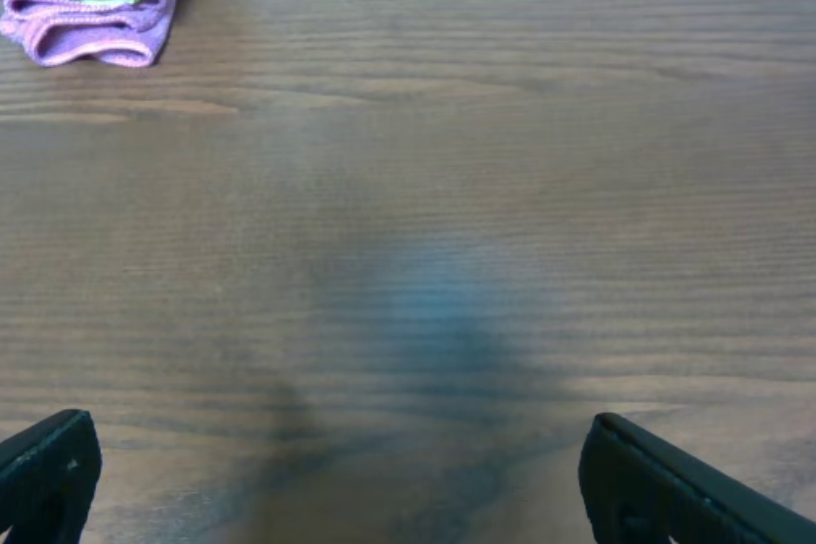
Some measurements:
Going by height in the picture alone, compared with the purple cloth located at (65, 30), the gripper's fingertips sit lower.
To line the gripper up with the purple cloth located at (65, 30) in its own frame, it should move 163 mm to the left and 54 mm up.
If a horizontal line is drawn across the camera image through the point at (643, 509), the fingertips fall above it.
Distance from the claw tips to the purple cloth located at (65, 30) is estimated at 320 mm.
